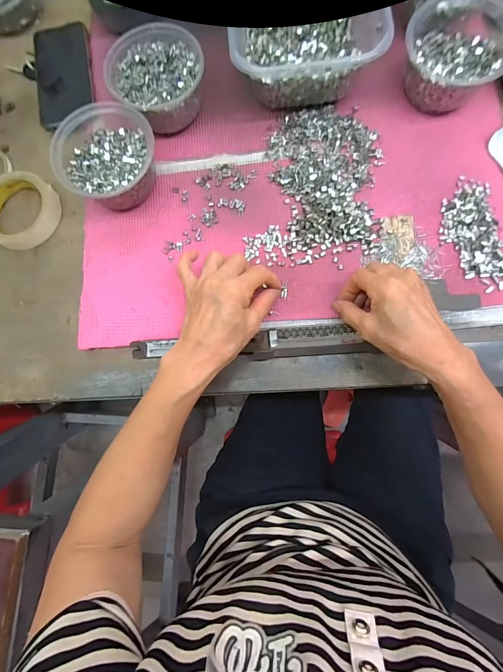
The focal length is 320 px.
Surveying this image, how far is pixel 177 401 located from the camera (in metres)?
0.291

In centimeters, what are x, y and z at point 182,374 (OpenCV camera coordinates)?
(-6.4, 3.5, 29.3)

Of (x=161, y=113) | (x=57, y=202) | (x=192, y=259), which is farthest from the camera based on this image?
(x=57, y=202)

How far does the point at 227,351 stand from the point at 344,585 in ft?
0.750

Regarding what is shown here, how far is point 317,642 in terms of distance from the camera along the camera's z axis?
8.59 inches

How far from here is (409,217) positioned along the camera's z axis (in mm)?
375

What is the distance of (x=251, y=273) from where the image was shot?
0.307 m

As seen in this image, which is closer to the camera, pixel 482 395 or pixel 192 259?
pixel 482 395

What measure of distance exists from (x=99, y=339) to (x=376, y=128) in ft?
1.400

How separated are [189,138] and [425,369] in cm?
39.6

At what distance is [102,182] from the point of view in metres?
0.358

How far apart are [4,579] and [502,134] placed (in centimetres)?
79.2

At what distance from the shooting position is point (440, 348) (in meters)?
0.273

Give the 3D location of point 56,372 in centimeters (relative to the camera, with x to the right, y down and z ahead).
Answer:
(-23.6, 4.5, 38.5)

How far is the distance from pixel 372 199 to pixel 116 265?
32.2 centimetres

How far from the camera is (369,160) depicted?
39.0 centimetres

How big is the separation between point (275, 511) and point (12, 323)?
410 mm

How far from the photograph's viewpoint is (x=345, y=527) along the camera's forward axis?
400 millimetres

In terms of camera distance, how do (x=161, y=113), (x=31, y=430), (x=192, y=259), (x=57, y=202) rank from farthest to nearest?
(x=31, y=430) > (x=57, y=202) > (x=161, y=113) > (x=192, y=259)

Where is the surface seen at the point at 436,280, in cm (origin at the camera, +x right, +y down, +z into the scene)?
(20.9, -6.3, 36.0)

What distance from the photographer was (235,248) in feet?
1.265

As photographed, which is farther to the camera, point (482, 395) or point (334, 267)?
point (334, 267)

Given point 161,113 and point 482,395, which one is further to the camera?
point 161,113
